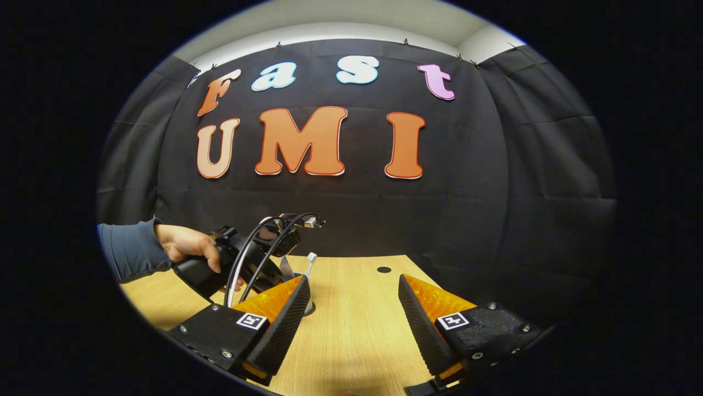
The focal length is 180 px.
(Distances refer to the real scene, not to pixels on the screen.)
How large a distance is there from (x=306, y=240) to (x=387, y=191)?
395mm

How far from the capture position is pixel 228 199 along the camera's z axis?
2.122ft

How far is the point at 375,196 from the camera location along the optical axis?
0.649m

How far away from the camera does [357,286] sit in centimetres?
46.4

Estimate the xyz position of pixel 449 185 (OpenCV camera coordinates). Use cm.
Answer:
(38.7, -7.8, 62.8)

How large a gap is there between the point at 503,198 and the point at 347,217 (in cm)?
69.2

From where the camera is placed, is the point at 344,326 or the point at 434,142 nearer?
the point at 344,326

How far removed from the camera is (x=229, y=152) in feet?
1.982

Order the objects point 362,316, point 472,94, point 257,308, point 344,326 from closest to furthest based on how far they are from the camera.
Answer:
point 257,308 < point 344,326 < point 362,316 < point 472,94

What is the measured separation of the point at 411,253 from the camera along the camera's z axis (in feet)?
2.344

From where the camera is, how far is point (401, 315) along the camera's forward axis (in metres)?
0.315

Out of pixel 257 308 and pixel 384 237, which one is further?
pixel 384 237

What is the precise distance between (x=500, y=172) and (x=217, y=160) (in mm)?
1261

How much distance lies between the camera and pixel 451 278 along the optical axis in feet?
2.147

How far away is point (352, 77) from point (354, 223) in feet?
2.284

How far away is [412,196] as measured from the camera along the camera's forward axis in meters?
0.644

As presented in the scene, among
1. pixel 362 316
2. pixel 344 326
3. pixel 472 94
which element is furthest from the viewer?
pixel 472 94

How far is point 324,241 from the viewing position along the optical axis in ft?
2.281

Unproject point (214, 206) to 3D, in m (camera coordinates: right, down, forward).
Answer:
(-0.666, 0.020, 0.649)

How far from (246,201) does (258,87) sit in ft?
2.006

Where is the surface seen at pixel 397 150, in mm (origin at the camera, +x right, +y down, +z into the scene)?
(162, -215, 603)

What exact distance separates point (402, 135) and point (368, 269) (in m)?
0.571

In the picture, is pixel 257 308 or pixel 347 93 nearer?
pixel 257 308
